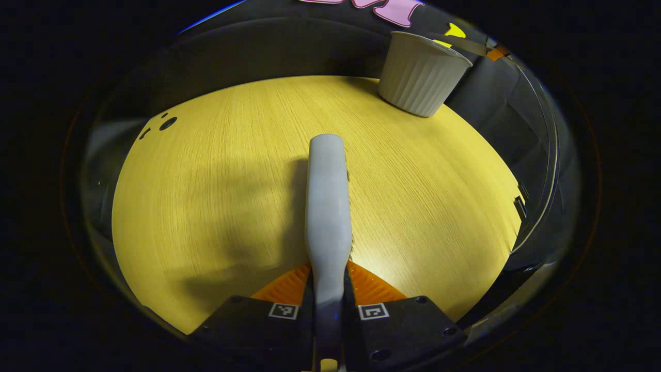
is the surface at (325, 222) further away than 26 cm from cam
no
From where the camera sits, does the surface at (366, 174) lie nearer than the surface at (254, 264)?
no
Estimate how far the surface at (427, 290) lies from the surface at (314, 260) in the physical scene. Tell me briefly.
roughly 15 cm
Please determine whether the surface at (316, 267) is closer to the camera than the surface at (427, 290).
yes
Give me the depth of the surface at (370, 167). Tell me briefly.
About 21 cm.
